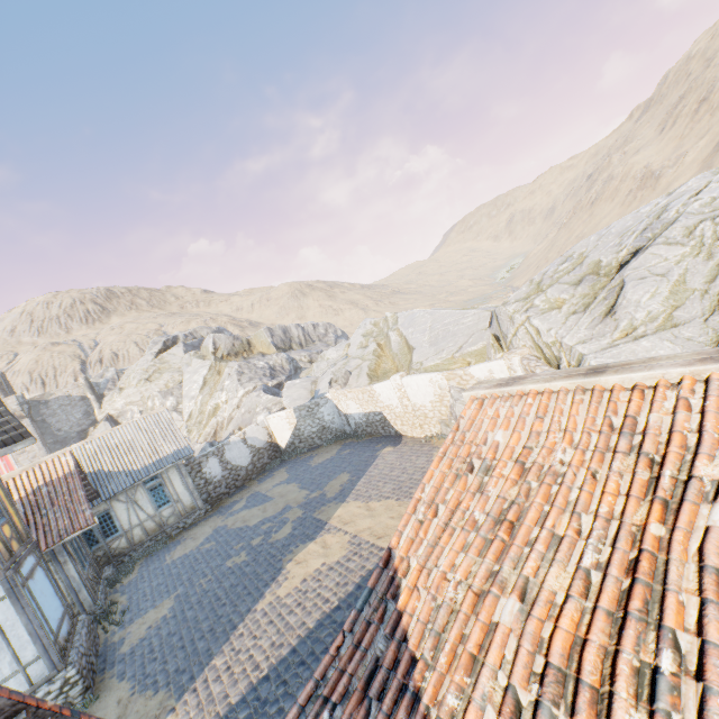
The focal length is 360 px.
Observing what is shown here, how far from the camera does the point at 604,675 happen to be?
216 centimetres

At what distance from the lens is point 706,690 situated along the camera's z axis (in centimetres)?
182

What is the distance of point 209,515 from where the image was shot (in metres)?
19.7

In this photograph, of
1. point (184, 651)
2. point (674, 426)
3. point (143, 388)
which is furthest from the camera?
point (143, 388)

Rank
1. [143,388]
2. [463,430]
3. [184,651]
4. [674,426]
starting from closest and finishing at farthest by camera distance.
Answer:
[674,426]
[463,430]
[184,651]
[143,388]

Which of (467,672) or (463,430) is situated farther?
(463,430)

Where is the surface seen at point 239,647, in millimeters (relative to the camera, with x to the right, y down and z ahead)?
(-2977, 7170, 8945)

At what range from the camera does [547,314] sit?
1258 centimetres

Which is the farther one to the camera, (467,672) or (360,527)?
(360,527)

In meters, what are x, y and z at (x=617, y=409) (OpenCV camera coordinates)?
(2.53, 0.49, 3.53)

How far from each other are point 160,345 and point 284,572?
5009 centimetres

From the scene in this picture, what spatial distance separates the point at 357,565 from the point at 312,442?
14383 millimetres

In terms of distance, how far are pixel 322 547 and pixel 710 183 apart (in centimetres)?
1821

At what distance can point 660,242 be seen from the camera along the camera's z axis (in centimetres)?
1104

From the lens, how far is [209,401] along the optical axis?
1593 inches

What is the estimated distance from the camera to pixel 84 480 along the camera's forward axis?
54.3 feet

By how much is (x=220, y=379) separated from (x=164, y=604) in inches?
1247

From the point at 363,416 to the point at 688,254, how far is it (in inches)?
614

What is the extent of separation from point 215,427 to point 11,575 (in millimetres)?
24932

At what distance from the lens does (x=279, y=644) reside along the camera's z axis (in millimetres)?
8508

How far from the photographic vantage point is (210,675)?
27.8 ft

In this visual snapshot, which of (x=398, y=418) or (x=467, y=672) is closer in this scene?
(x=467, y=672)

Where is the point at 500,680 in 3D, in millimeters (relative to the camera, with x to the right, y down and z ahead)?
(968, 2203, 2469)
